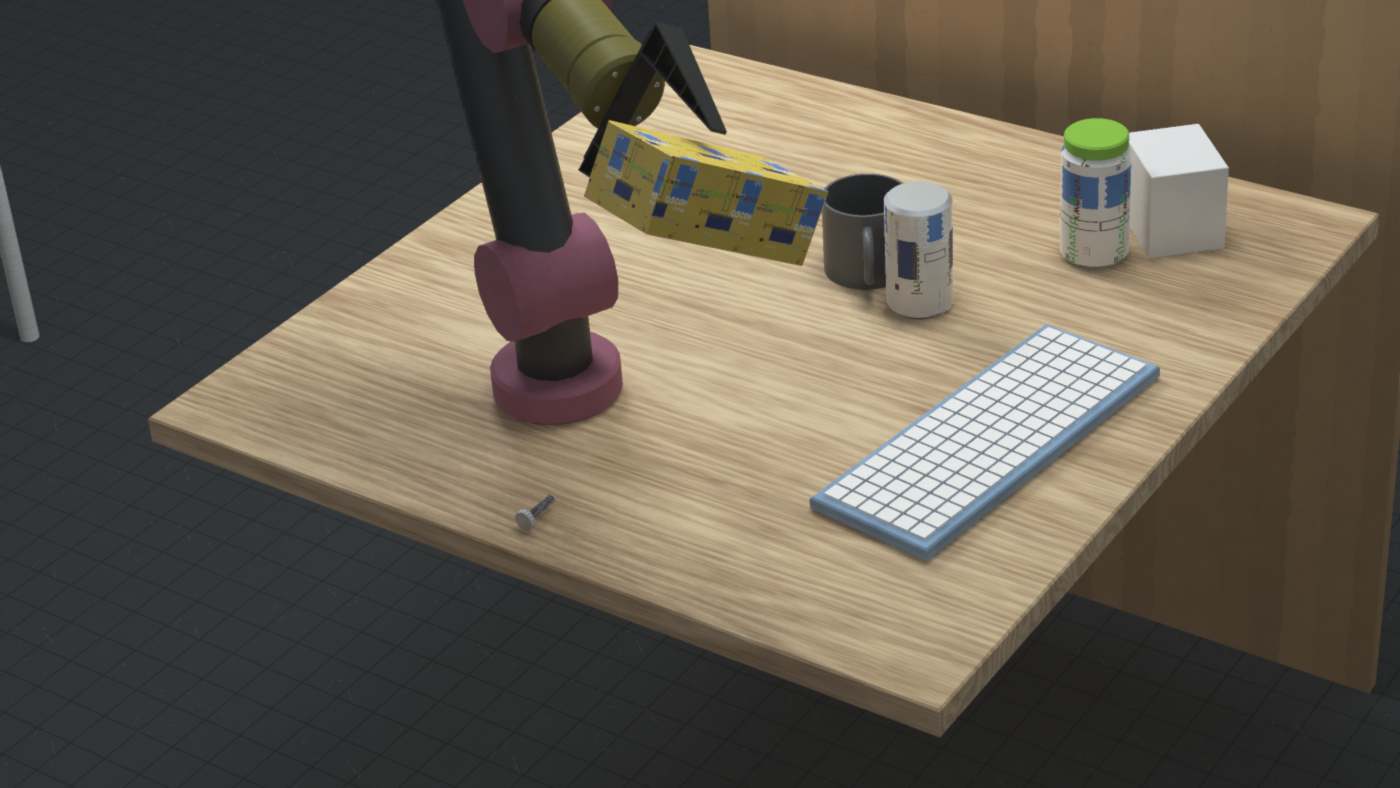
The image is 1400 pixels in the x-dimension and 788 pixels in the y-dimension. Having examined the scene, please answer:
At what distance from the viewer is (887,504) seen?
7.832ft

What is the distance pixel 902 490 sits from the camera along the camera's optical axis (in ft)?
7.875

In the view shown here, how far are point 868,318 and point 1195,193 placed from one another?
350 millimetres

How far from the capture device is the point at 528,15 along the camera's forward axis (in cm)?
231.8

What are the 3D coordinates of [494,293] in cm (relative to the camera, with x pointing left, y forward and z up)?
(19.0, 251.5, 9.3)

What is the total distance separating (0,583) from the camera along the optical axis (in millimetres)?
3558

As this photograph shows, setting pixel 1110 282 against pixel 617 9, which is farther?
pixel 617 9

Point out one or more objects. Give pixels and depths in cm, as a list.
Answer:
- can (919, 249): 261.9 cm
- box (704, 194): 209.4 cm

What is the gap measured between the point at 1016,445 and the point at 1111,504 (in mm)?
108

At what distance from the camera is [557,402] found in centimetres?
253.2

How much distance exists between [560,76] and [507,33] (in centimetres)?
8.3

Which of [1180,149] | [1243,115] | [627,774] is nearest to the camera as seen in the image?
[1180,149]

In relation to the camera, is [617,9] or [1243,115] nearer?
[1243,115]

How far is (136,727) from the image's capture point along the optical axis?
10.814 feet

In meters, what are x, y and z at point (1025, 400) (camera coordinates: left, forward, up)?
(-0.300, 2.512, -0.006)

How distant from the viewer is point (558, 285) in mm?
2485

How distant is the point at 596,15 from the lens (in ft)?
7.489

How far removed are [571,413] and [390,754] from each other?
0.834m
